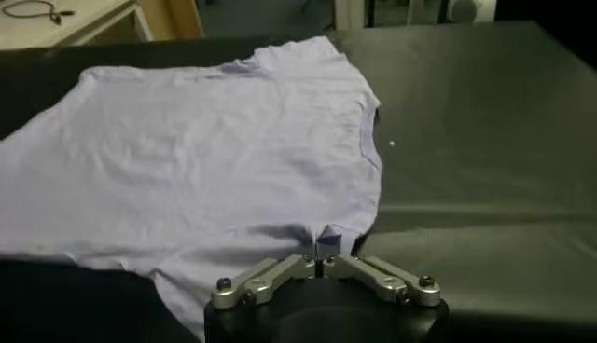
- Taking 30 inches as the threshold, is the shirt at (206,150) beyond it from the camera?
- No
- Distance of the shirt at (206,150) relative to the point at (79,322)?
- 9.4 inches
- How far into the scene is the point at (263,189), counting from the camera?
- 14.6 inches
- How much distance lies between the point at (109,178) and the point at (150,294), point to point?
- 7.6 inches
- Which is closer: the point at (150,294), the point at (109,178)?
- The point at (150,294)
